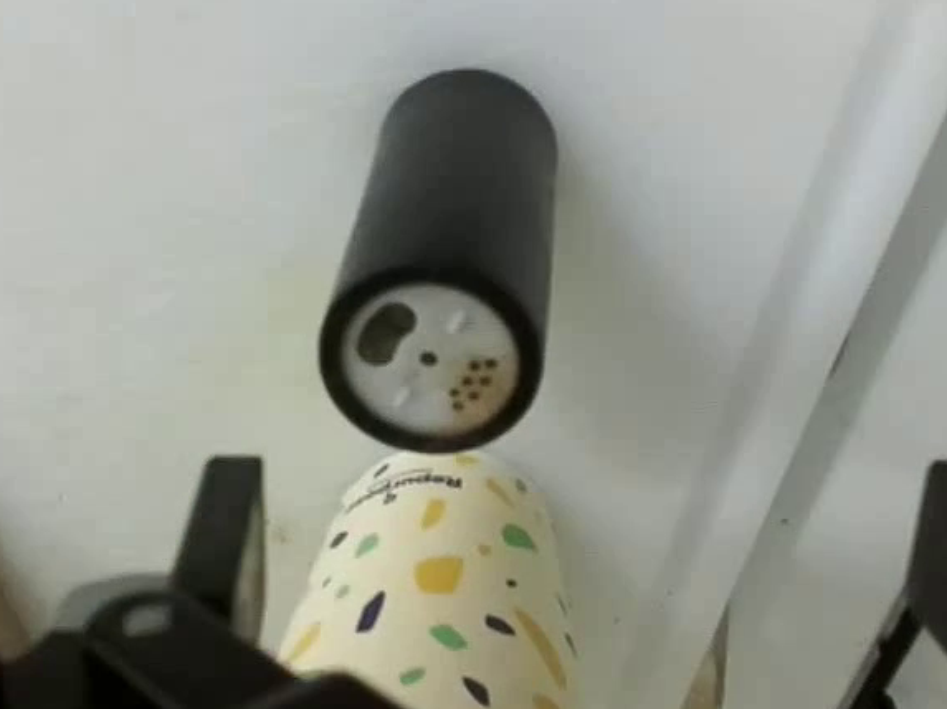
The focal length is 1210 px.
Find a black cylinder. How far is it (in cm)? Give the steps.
Location: (432, 337)
Endpoints: (346, 252), (549, 268)
Span in pixels = √((549 - 346)² + (268 - 252)²) = 204 px
Actual span ≈ 3.5 cm
Depth = focal length × actual span / span in pixels = 1210 × 3.5 / 204 = 20.8 cm
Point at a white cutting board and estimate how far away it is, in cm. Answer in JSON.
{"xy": [71, 20], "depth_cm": 27.5}
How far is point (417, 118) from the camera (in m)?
0.251
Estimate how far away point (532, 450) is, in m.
0.319
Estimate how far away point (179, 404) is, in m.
0.326
